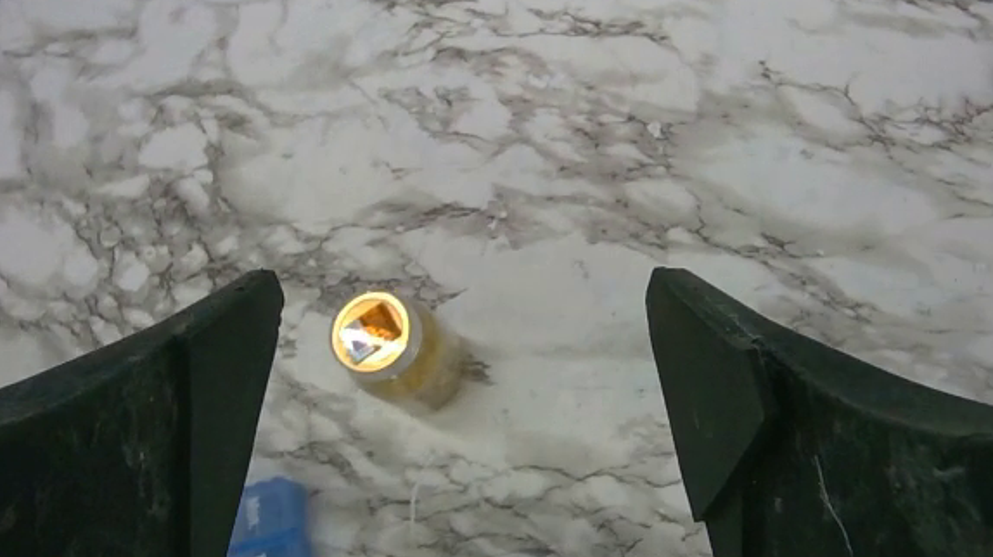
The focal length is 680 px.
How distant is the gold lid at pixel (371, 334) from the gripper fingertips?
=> approximately 6.6 inches
